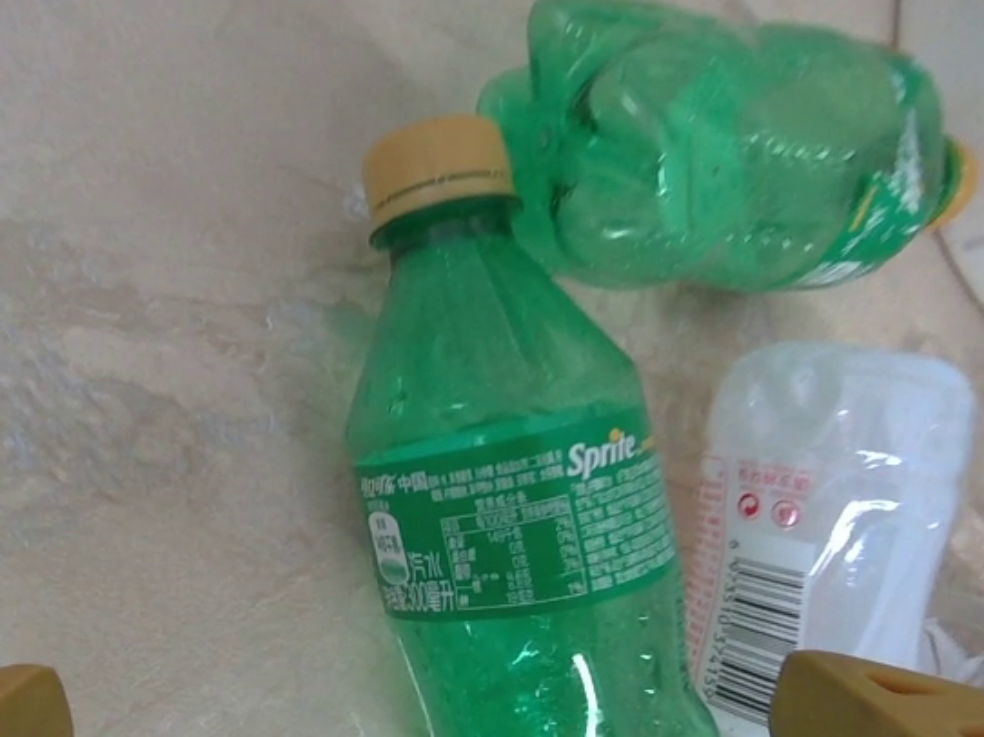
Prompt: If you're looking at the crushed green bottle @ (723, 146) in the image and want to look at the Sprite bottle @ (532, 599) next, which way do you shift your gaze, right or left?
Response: left

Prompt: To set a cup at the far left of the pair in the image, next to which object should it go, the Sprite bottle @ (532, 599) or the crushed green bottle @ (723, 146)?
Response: the Sprite bottle

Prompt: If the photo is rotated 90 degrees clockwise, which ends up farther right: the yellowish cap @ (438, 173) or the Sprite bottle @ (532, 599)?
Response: the yellowish cap

